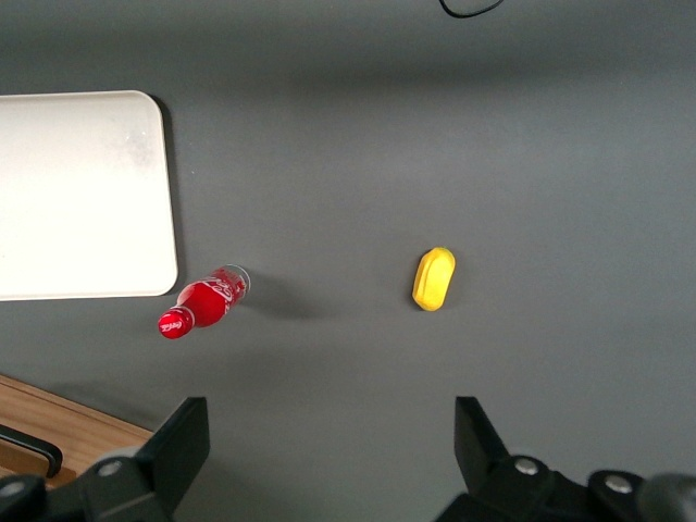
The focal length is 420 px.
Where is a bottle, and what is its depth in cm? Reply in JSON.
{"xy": [202, 305], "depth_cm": 44.2}
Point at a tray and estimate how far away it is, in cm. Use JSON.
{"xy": [82, 196], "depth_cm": 55.8}
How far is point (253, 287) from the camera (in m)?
0.58
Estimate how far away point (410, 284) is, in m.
0.57
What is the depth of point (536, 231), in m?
0.56
